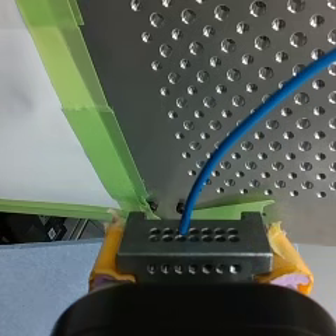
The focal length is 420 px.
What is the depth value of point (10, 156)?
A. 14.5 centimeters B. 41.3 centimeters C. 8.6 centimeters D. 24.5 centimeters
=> B
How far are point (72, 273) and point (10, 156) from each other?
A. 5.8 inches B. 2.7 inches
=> A
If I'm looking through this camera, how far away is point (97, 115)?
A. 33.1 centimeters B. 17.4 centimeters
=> A
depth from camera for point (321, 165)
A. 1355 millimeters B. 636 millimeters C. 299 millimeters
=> C
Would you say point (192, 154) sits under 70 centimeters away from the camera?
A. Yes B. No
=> A
